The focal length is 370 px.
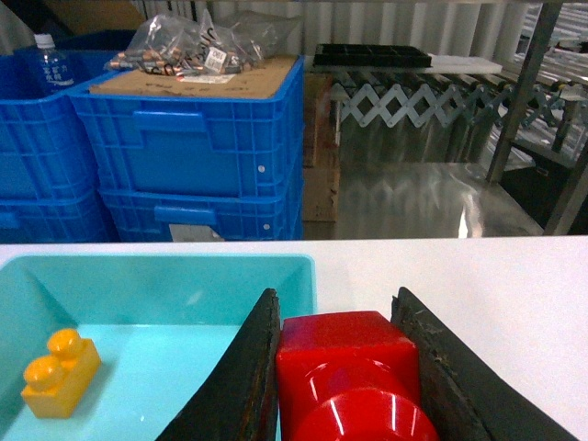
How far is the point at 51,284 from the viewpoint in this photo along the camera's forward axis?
39.7 centimetres

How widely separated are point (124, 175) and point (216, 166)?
0.157 metres

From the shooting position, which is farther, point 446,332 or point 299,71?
point 299,71

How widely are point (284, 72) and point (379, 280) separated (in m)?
0.458

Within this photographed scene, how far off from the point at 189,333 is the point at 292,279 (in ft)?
0.447

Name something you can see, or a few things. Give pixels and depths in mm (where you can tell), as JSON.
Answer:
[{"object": "yellow brick", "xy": [59, 372], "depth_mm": 321}, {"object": "shelf", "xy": [532, 91]}, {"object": "red block", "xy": [347, 368], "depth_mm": 76}, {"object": "white table", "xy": [458, 276]}, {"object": "blue box", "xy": [184, 266]}]

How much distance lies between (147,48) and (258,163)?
1.177 ft

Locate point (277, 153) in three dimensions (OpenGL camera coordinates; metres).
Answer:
(-0.034, 0.118, -0.573)

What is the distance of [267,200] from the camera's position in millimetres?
595

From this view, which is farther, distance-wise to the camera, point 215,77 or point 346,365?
point 215,77

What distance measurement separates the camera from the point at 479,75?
1.508 metres

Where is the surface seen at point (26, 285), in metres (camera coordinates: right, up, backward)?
(-0.283, -0.058, -0.384)

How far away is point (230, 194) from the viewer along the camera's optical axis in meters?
0.602

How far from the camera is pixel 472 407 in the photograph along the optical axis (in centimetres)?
6.3

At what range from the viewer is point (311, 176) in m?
1.034

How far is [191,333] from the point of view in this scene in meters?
0.419

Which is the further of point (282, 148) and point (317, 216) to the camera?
point (317, 216)

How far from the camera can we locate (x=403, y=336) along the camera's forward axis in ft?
0.282
